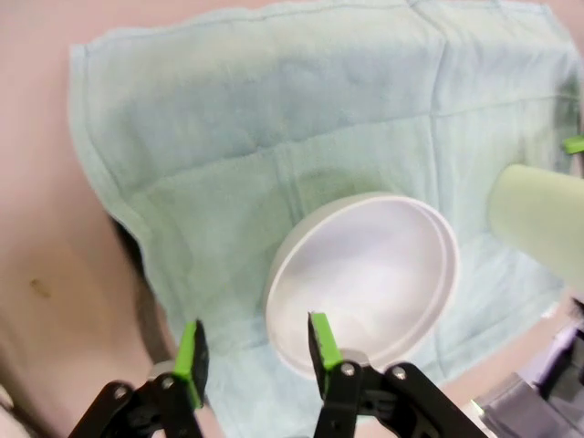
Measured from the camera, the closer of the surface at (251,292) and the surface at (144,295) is the surface at (144,295).
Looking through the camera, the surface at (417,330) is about 17.9 centimeters away.
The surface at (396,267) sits 18.3 centimeters from the camera.
